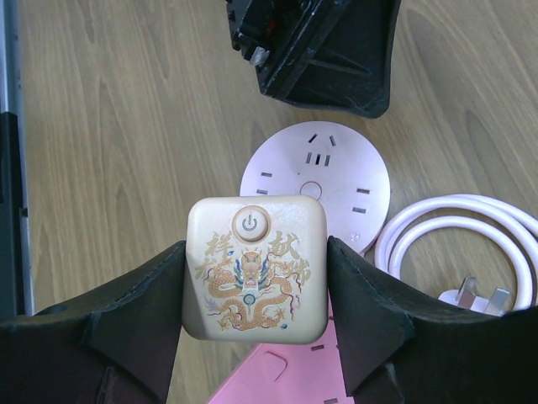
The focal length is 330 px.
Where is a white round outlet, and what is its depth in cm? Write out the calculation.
Position in the image: (325, 162)
Endpoints: (261, 145), (388, 206)
Apparent size = √((388 - 261)² + (206 - 145)²) = 141 px
Physical size ≈ 9.5 cm
Distance from the camera = focal length · physical size / apparent size = 330 · 9.5 / 141 = 22.2 cm
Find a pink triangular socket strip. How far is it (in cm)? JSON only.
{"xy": [277, 374], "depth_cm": 19.1}
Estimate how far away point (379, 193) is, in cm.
20.6
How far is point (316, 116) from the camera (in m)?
0.260
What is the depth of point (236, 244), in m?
0.132
